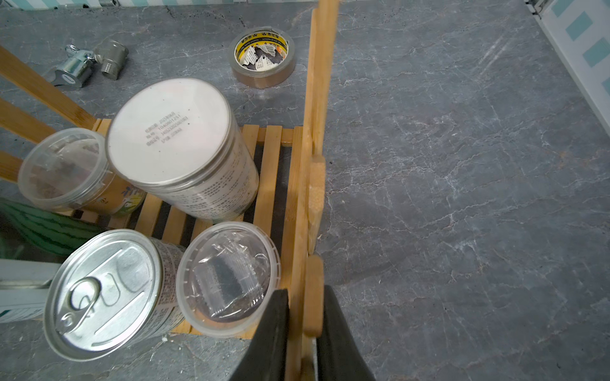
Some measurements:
Prompt: Estimate how far from the lens the surface at [397, 270] is.
(1) 107 millimetres
(2) 989 millimetres
(3) 471 millimetres
(4) 225 millimetres
Response: 4

Prompt: What's the range from the camera to the surface at [195, 81]?
(1) 287 millimetres
(2) 165 millimetres
Response: 2

Prompt: how far away is the surface at [495, 310] from the camera in this shot
(1) 418 millimetres
(2) 209 millimetres
Response: 2

Prompt: Is the surface at [169, 100] less than 70 millimetres out from the lens?
(1) Yes
(2) No
Response: 2

Prompt: Is the surface at [200, 337] nearer the camera than the surface at [90, 95], or is it the reverse?
(1) the surface at [90, 95]
(2) the surface at [200, 337]
Response: 2

Prompt: Looking at this photo, what's the depth of the surface at [547, 38]?
(1) 356 millimetres
(2) 639 millimetres
Response: 1

